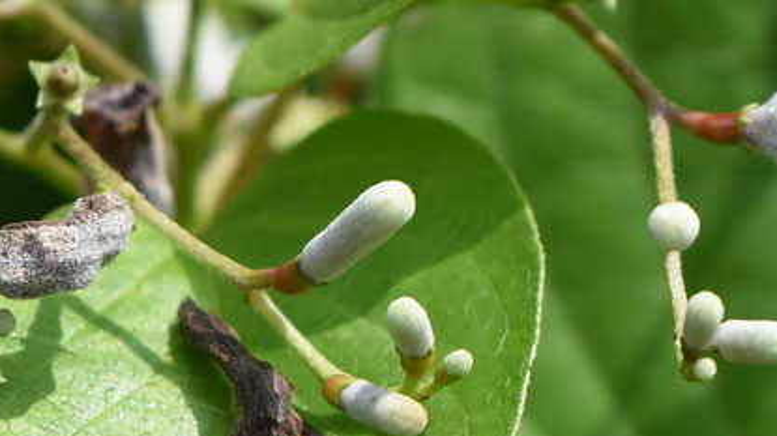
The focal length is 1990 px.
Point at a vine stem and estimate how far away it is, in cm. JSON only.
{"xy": [195, 247], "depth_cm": 14.2}
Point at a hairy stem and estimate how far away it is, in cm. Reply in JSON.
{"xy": [663, 199], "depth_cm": 14.6}
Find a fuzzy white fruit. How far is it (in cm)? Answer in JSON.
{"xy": [358, 231], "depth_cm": 13.3}
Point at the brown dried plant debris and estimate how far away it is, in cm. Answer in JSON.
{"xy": [253, 405], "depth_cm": 14.1}
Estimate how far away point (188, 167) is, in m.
0.192
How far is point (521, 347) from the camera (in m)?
0.142
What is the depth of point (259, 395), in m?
0.141
